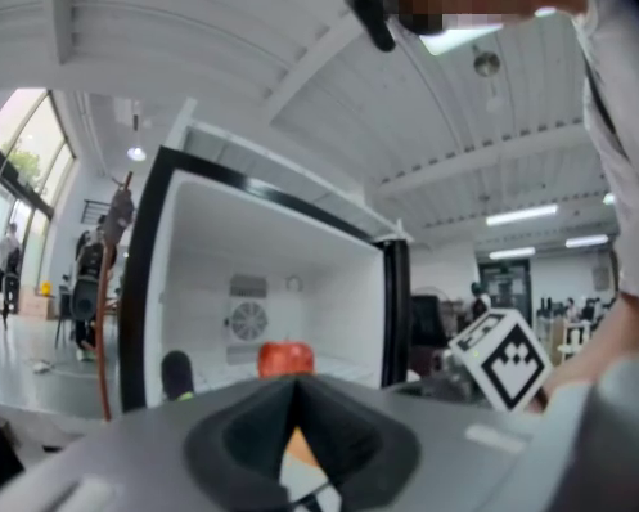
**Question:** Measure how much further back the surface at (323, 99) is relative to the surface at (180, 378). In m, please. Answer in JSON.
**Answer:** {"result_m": 1.372}

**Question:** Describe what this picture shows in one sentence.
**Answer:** A gripper's wide-angle camera looks toward an open, white-lined box with a black frame and a round red object in front of it, inside a large room with a white ceiling.

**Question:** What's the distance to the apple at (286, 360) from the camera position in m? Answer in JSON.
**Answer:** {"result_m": 0.212}

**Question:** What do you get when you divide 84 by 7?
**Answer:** Dividing 84 by 7 gives 12.

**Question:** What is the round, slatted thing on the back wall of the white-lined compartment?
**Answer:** A fan or vent cover

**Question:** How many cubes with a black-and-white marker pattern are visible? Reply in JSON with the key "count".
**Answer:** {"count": 1}

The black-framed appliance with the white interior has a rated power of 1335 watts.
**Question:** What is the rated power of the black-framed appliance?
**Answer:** Its rated power is 1335 watts.

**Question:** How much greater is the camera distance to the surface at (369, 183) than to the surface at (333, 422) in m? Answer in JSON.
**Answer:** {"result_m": 2.580}

